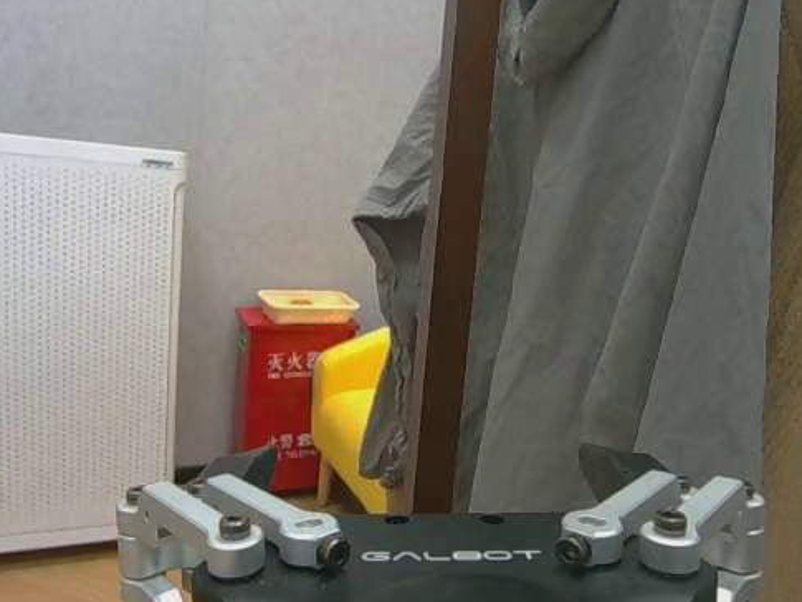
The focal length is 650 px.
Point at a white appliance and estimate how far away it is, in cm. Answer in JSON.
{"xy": [50, 237], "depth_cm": 140.8}
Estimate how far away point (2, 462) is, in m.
1.448
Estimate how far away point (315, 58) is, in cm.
194.0
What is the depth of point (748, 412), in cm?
31.3
